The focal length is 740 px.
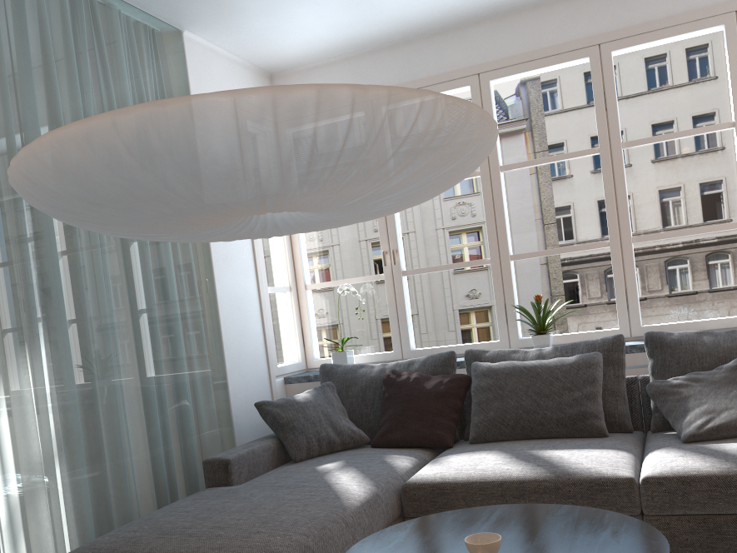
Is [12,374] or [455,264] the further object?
[455,264]

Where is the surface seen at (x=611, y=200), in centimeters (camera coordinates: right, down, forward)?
(137, -42, 420)

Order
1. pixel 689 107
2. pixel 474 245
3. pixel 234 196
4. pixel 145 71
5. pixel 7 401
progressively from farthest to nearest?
pixel 474 245
pixel 689 107
pixel 145 71
pixel 7 401
pixel 234 196

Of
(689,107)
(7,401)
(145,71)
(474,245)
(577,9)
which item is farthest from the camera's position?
(474,245)

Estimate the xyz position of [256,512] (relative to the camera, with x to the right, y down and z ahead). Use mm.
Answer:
(-421, 883, 2691)

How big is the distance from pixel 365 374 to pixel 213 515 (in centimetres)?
151

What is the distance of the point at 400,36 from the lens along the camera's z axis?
15.2ft

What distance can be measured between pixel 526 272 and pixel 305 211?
192 feet

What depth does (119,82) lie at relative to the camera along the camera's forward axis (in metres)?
3.59

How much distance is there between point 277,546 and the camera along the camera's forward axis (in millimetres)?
2300

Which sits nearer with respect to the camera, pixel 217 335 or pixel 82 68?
pixel 82 68

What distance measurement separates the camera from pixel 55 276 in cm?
302

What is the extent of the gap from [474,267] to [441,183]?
5985 cm

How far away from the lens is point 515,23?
4.42 m

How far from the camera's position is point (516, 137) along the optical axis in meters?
59.8

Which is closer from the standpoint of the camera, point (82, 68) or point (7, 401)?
point (7, 401)

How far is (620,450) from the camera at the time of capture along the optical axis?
10.0ft

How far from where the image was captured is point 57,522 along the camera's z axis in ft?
9.25

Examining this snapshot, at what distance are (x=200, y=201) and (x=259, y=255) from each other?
263 centimetres

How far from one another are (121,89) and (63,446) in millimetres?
1709

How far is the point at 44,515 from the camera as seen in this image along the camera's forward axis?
109 inches

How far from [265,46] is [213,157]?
299 centimetres

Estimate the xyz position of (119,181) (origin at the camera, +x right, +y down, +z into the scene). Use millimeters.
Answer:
(-602, -229, 1813)
